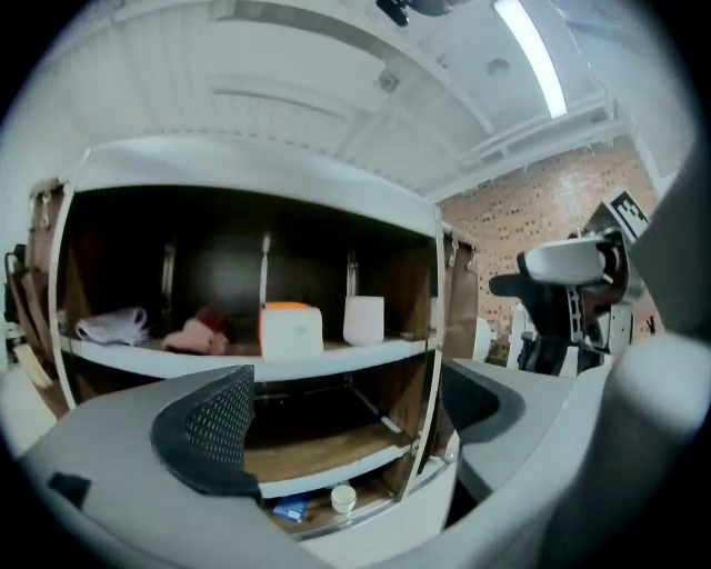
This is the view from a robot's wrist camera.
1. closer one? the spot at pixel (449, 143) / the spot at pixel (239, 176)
The spot at pixel (239, 176).
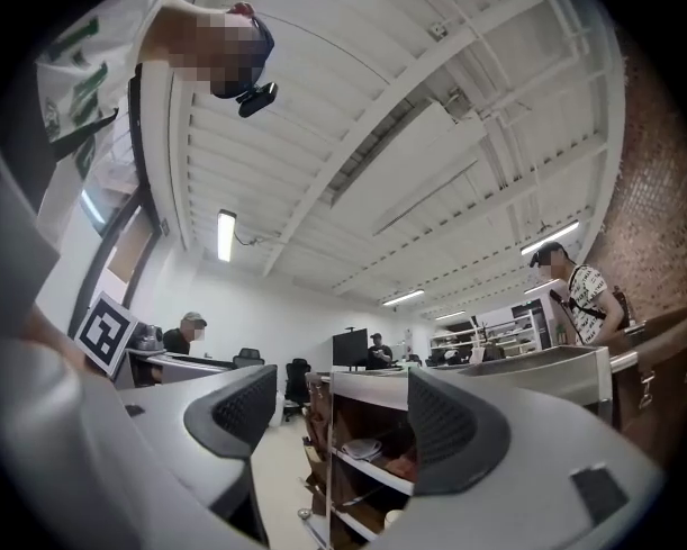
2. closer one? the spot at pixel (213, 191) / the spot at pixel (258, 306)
The spot at pixel (213, 191).
